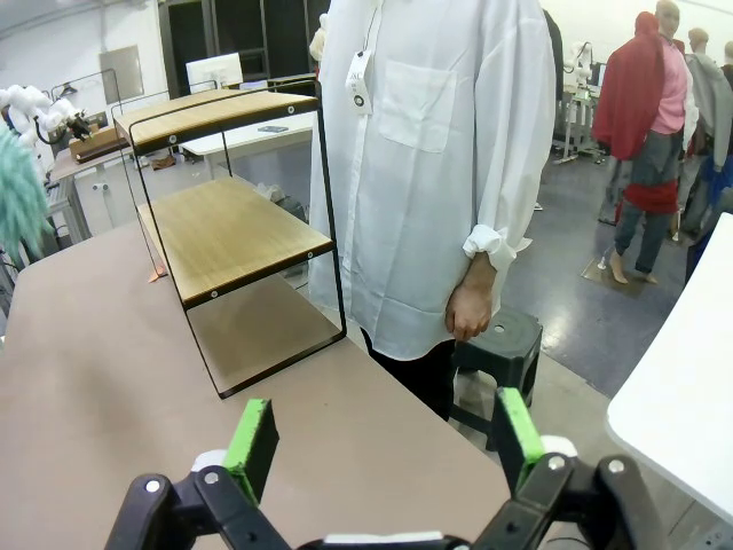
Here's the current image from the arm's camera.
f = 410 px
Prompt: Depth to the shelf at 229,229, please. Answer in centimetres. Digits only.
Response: 57.4

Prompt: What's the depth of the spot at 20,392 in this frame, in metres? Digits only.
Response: 0.512

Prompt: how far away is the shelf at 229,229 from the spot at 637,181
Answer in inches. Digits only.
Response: 84.6

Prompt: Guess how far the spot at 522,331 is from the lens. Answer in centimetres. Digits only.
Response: 127.2

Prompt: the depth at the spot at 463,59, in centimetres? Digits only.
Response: 50.8

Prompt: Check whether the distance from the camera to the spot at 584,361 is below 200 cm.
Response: yes

